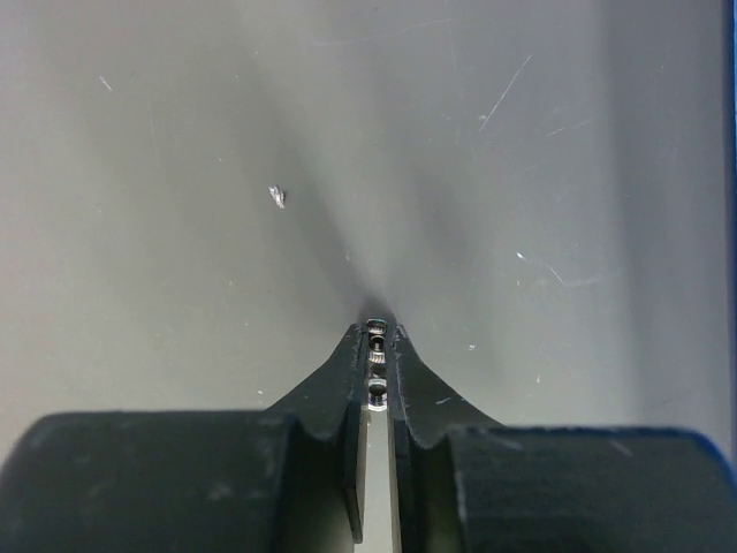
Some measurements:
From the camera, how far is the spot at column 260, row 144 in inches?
Around 5.3 inches
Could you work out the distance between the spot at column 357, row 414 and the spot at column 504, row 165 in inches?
Around 3.5 inches
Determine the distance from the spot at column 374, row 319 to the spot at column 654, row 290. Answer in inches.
Around 3.6 inches
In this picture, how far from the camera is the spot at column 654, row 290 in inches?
Around 5.7 inches
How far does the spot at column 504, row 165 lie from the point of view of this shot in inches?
Around 5.3 inches
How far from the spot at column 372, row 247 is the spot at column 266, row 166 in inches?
Around 1.6 inches
